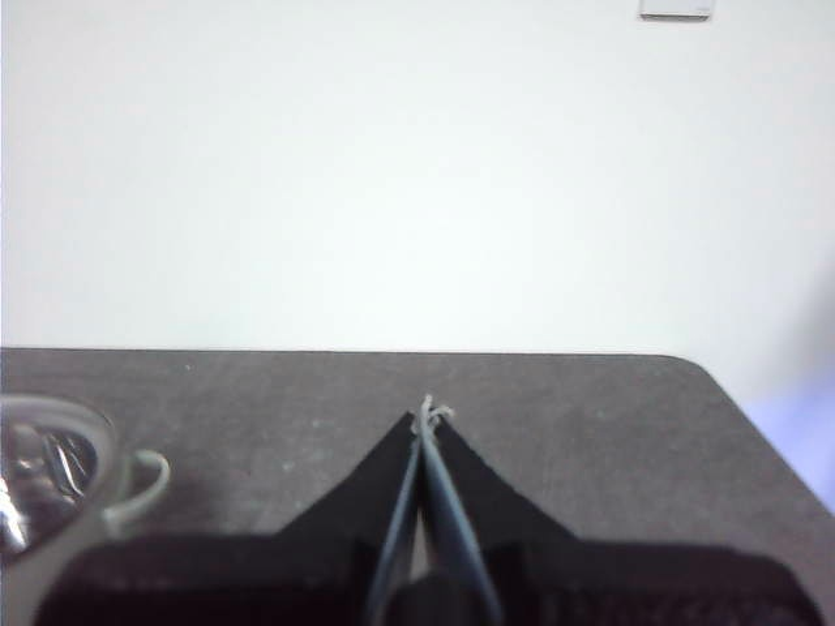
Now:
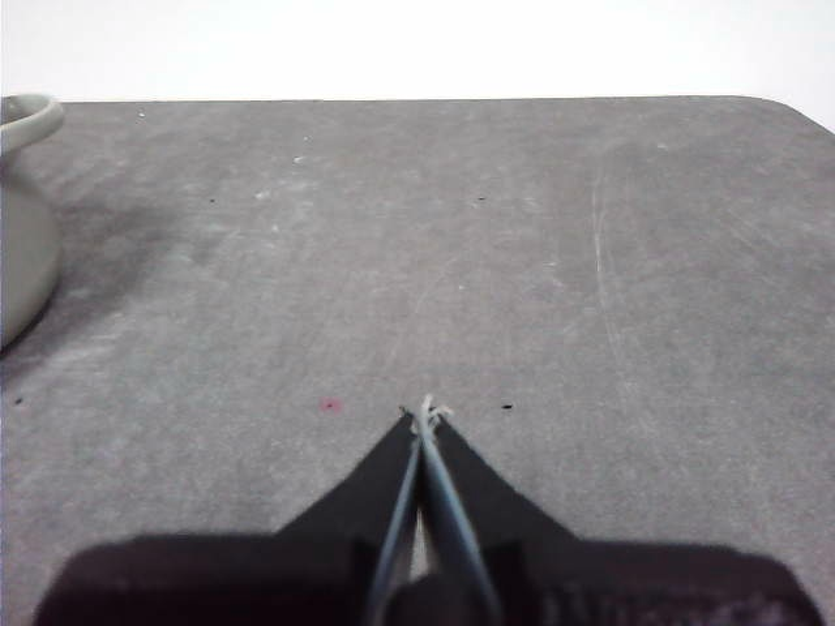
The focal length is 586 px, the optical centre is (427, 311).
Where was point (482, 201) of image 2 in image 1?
hidden
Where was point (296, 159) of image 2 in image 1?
[312, 417]
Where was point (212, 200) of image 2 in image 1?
[247, 464]
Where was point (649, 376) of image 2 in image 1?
out of view
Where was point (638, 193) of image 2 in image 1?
[574, 469]
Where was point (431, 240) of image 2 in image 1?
hidden
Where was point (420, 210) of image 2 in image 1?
hidden
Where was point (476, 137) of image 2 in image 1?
[454, 395]
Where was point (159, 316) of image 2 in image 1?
hidden
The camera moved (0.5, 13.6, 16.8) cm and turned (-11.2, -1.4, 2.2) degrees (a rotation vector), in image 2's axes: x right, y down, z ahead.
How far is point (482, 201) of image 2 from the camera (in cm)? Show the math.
Match in image 1: hidden, so can't triangulate
Estimated depth ~ 48.2 cm
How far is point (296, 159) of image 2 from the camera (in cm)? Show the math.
Match in image 1: (312, 417)
Lens distortion: small
Without the rotation = (312, 417) rotated by (11.2, 1.4, -2.2) degrees = (330, 305)
Shift in y = 305 - 159 = 146 px
Pixels from centre = 305 - 311 = -6 px
Depth = (focal length * move down - pixels from centre * move ahead) / shift = (586 * 13.6 - (-6) * 16.8) / 146 = (7969.6 - (-100.8)) / 146 = 8070.4 / 146 = 55.3 cm
